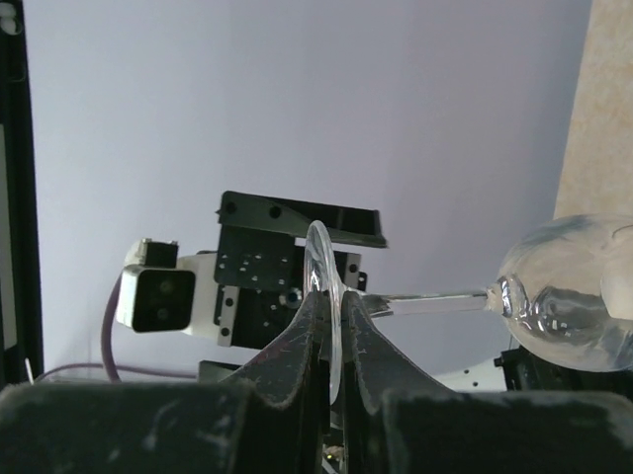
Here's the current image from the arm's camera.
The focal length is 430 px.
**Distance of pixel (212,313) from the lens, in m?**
0.300

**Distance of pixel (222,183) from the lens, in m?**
0.790

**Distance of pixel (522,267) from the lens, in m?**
0.172

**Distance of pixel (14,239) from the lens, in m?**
2.291

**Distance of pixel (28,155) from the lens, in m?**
2.333

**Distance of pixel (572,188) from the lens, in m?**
0.657

